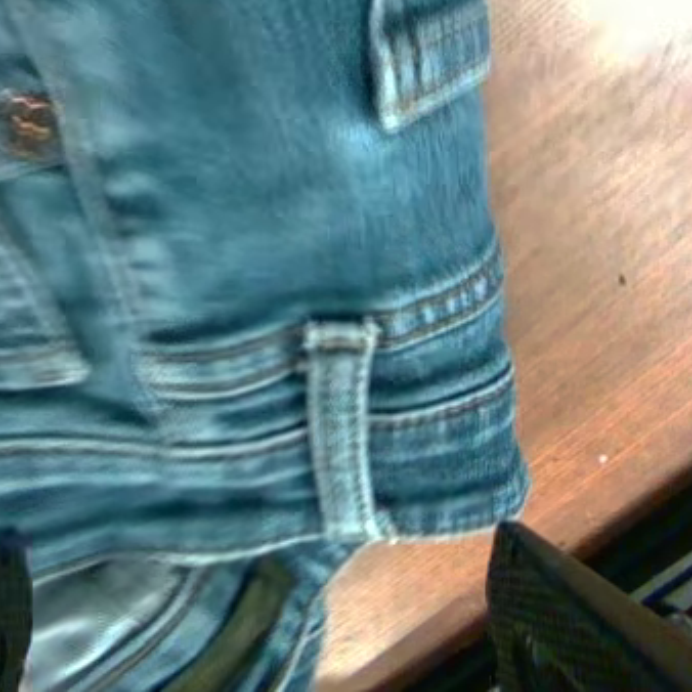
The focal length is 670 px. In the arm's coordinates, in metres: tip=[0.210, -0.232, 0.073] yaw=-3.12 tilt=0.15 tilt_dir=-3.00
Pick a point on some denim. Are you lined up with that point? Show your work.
Denim: at (54, 261)
Spot straight below the gripper: (213, 334)
Offset right in the image: about -0.037 m
Offset up in the image: about 0.019 m
Image right, in the arm's axes = (cos(yaw), sin(yaw)) = (cos(-3.12), sin(-3.12)) = (-1.000, -0.022)
Image up, in the arm's axes = (-sin(yaw), cos(yaw)) = (0.022, -1.000)
Move = offset right * image right + offset up * image up = -0.037 * (-1.000, -0.022) + 0.019 * (0.022, -1.000) = (0.037, -0.018) m
Target = tip + move = (0.210, -0.232) + (0.037, -0.018) = (0.247, -0.250) m
Distance to move = sqrt(0.037^2 + (-0.018)^2) = 0.041 m
Lined up (within 0.02 m)? 0.041 >= 0.02, so no
